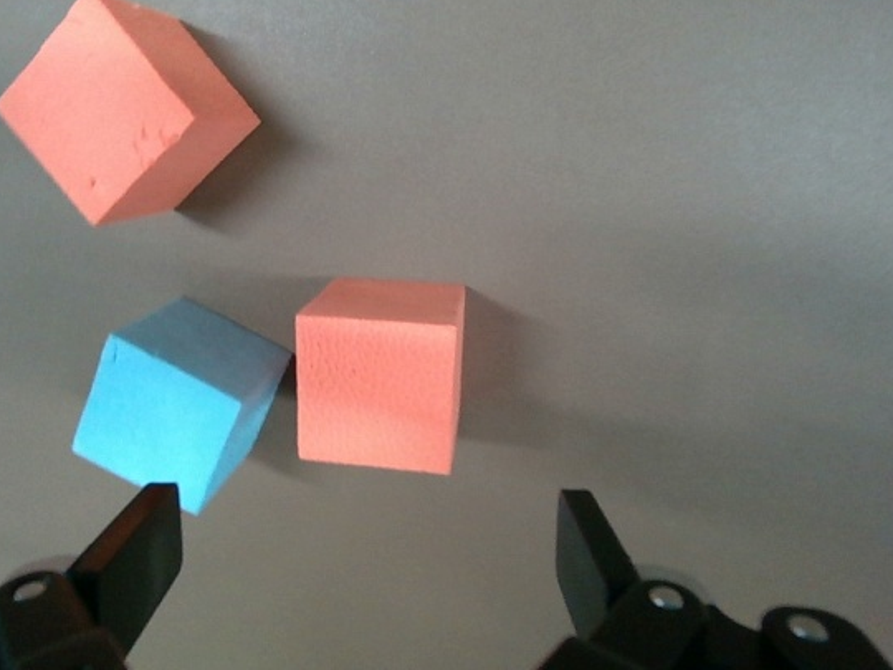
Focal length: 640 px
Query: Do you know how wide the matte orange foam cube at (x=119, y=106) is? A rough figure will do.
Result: 8 cm
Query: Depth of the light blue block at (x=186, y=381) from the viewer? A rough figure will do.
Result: 25 cm
